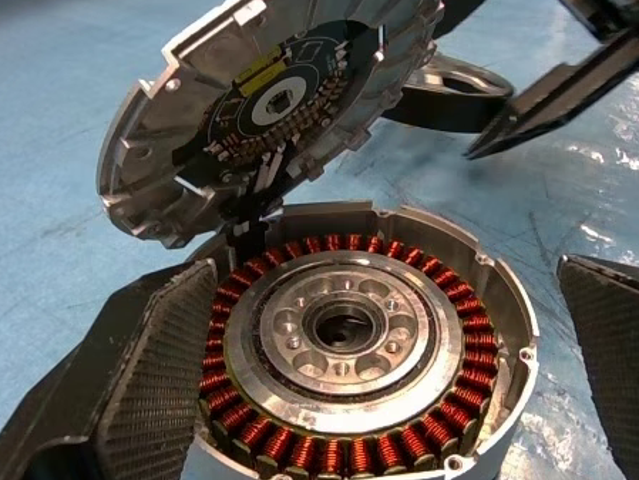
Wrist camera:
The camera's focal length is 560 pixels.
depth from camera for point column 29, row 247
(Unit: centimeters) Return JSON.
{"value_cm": 18.8}
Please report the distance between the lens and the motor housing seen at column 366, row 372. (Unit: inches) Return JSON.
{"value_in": 4.6}
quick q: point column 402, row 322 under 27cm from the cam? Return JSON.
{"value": true}
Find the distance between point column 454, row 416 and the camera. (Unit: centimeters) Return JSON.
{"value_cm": 10.9}
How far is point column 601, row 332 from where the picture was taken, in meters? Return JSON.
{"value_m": 0.089}
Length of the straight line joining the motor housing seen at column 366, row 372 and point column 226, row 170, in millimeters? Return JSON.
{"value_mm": 52}
